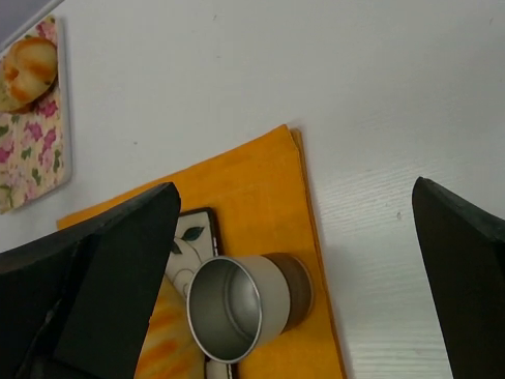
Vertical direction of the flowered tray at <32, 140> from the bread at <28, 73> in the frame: down
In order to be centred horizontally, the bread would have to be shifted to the right.
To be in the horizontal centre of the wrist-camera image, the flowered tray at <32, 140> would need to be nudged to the right.
